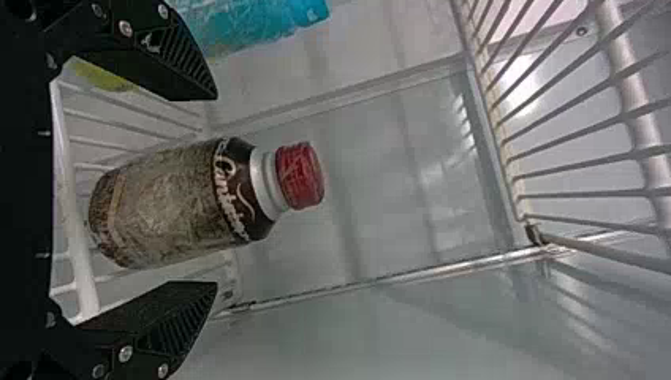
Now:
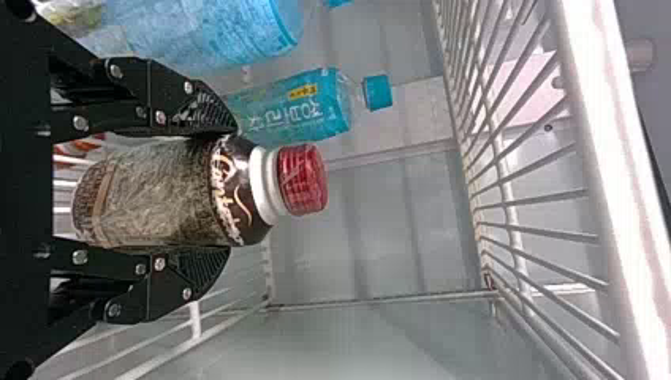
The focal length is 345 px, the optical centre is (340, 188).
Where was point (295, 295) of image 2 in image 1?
[268, 287]
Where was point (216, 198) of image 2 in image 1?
moved
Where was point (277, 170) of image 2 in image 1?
moved
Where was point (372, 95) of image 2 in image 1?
out of view
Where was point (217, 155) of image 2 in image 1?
moved
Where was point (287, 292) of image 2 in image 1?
[256, 284]
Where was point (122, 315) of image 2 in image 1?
on the gripper
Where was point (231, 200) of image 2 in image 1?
moved
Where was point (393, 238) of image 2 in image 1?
[393, 196]
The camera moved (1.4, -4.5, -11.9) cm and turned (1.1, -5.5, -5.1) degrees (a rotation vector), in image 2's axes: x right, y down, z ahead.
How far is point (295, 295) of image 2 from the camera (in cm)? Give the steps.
Match in image 1: (268, 287)
Lens distortion: small
Without the rotation = (268, 287) rotated by (-1.1, 5.5, 5.1) degrees = (293, 287)
Disparity in y = 287 − 295 = -8 px, too small to triangulate
Depth ≈ 47.3 cm
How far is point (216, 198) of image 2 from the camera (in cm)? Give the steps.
Match in image 1: it moved, so can't triangulate
Depth ≈ 16.1 cm
